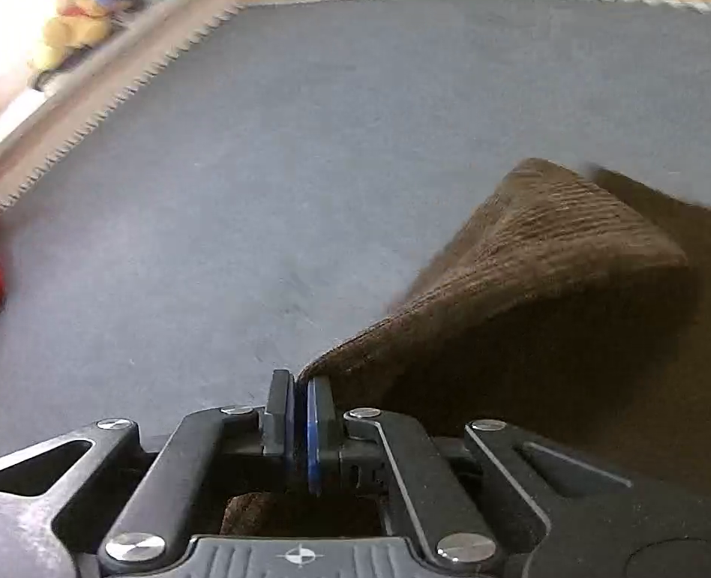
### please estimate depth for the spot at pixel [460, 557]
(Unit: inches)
The depth is 2.3 inches.

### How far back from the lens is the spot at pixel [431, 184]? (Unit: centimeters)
52.2 centimeters or so.

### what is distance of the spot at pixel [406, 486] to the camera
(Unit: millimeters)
Somewhere near 77 millimeters.

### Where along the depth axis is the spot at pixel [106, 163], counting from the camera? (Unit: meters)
Looks like 1.076 meters.

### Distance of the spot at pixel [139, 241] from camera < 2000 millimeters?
Yes

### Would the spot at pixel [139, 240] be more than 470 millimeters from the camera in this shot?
Yes

